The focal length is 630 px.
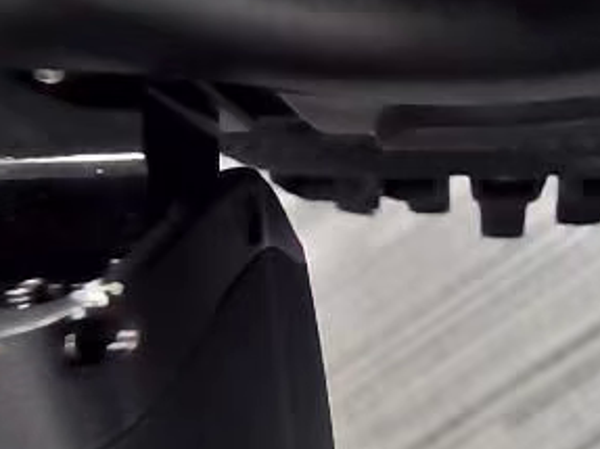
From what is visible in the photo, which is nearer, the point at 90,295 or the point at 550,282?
the point at 90,295

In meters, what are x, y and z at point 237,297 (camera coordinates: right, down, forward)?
(-0.007, 0.008, 0.071)

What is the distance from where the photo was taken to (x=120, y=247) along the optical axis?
0.215ft

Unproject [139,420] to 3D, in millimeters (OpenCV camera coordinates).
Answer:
(-14, 18, 59)

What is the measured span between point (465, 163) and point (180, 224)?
39 millimetres

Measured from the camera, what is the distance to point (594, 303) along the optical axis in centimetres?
53.7

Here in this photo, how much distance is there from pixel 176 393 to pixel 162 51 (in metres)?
0.03

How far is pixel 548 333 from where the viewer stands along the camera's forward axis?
1.803 ft

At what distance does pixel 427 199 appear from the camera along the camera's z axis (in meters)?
0.10

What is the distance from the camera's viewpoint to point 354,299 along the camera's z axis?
629 millimetres

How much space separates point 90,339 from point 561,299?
55.8 centimetres

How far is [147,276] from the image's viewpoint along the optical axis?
62mm

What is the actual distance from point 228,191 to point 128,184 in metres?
0.01

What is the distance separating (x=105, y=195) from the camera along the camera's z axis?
6.6 centimetres

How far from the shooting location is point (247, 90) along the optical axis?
0.07 metres

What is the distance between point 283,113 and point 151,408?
3.3 cm

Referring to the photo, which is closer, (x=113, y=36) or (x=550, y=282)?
(x=113, y=36)

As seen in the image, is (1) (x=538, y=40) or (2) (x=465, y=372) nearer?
(1) (x=538, y=40)

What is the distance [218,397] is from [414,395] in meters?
0.56

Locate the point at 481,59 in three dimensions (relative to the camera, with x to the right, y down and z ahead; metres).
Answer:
(0.016, -0.014, 0.054)

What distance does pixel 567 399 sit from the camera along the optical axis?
1.756 ft
